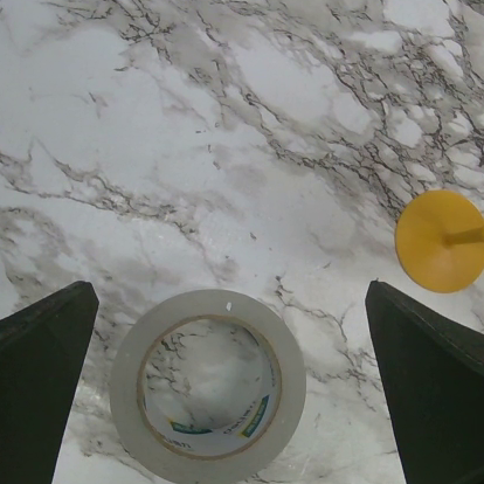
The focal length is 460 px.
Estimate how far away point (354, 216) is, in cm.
32.6
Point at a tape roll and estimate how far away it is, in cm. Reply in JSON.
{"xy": [205, 456], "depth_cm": 25.1}
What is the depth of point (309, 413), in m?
0.307
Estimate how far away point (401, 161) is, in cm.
33.6
